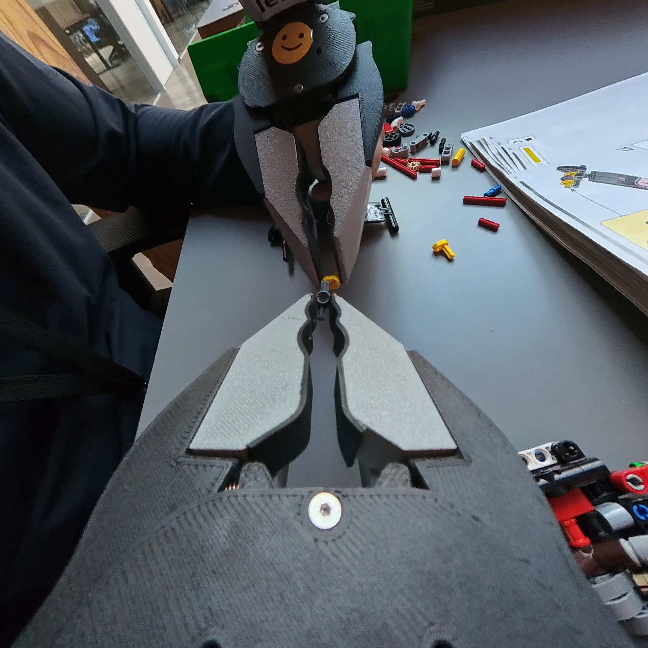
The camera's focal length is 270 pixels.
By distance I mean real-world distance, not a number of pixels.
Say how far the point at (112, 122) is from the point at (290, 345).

339mm.

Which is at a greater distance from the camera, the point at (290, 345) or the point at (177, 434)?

The point at (290, 345).

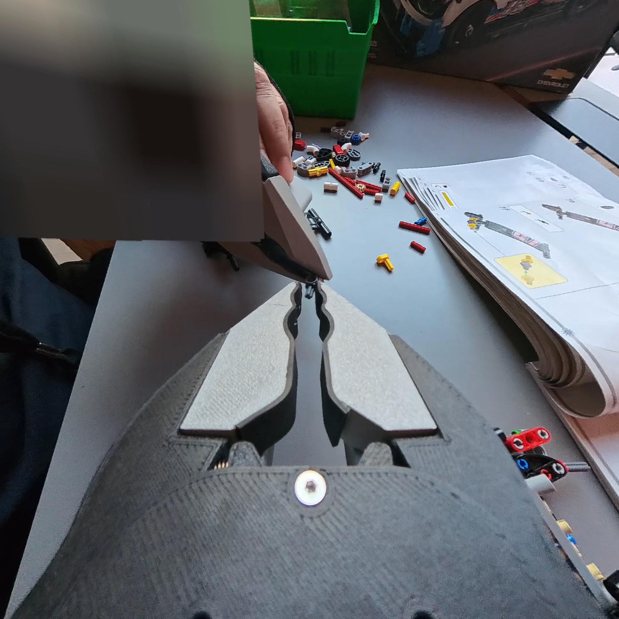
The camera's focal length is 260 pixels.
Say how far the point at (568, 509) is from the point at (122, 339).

312mm.

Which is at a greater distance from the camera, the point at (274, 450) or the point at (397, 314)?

The point at (397, 314).

